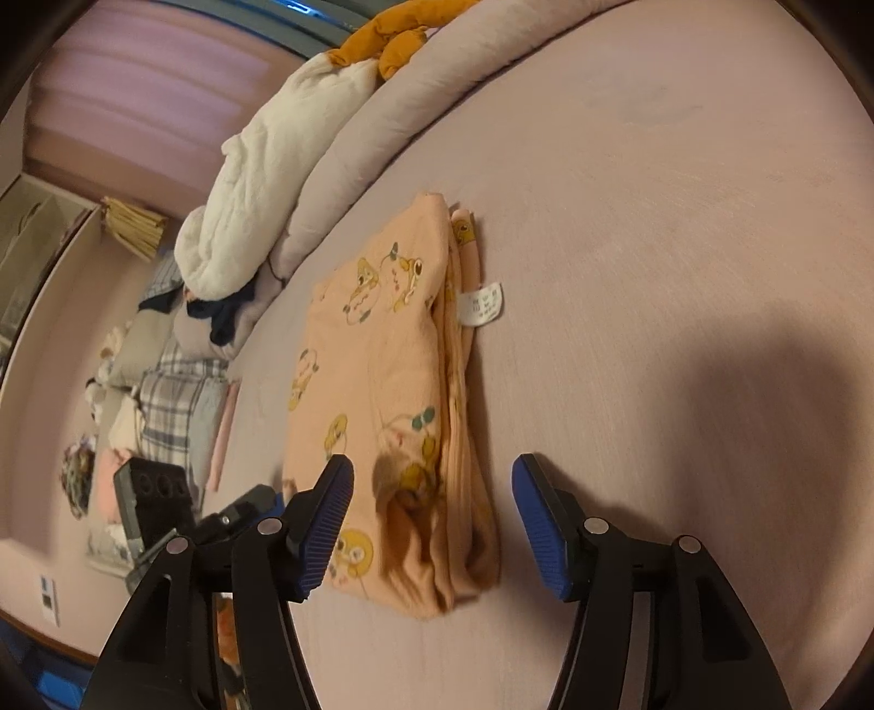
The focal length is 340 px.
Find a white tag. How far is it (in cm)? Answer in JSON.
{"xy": [478, 306], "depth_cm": 15.0}
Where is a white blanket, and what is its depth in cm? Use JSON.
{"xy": [223, 242], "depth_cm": 47.3}
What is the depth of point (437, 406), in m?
0.12
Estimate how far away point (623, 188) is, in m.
0.11
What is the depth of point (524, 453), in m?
0.11
